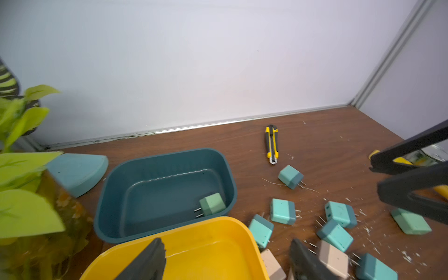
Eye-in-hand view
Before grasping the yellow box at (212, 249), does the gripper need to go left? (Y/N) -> Y
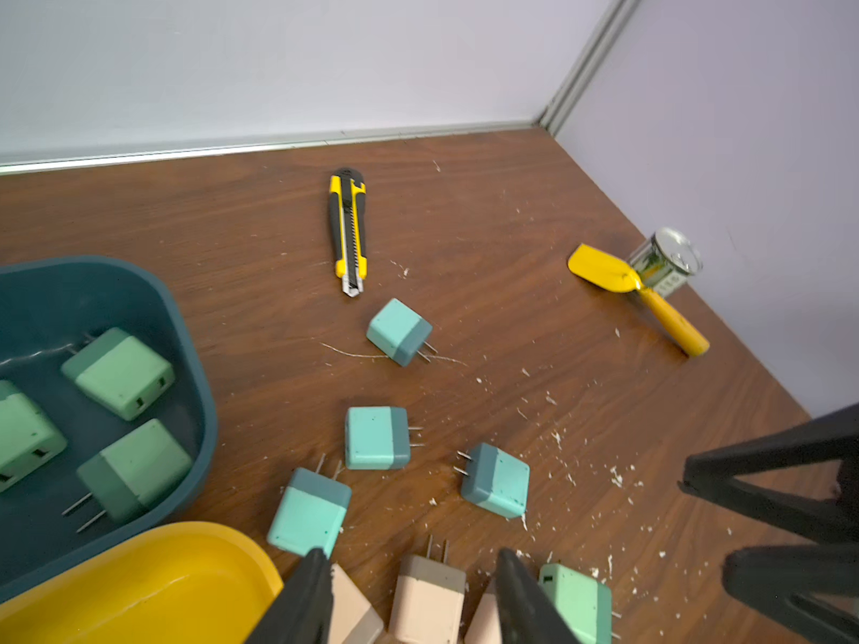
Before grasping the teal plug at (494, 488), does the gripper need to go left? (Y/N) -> N
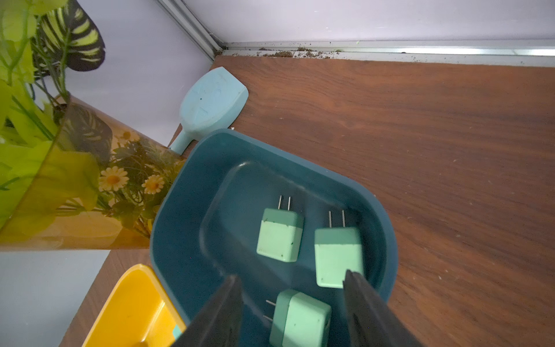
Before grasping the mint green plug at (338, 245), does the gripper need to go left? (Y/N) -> N
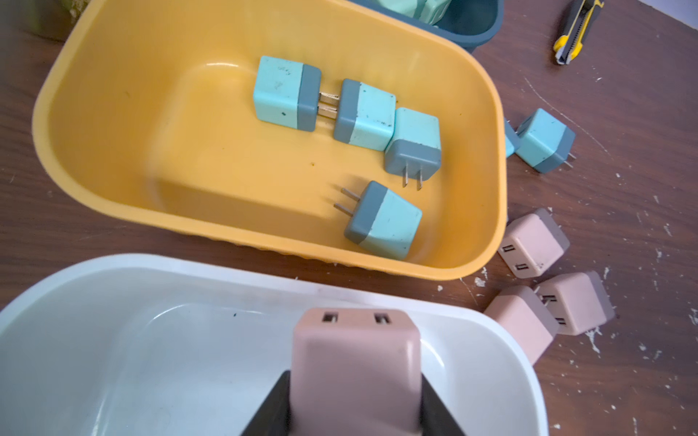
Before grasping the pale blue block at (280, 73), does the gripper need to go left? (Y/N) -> Y
